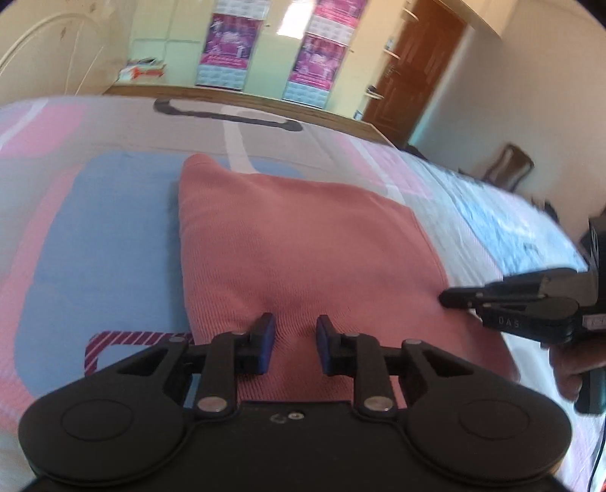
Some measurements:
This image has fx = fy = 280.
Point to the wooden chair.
(510, 166)
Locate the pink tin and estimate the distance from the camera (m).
I can't spot any pink tin.
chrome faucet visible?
no
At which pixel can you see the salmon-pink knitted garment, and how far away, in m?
(303, 257), 0.191 metres
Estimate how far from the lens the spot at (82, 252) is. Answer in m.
0.161 metres
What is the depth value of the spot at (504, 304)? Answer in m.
0.163 metres
